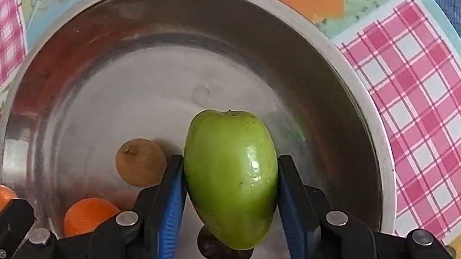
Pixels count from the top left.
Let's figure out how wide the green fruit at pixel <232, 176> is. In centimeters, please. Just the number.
3.4
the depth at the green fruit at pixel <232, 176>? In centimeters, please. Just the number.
9.8
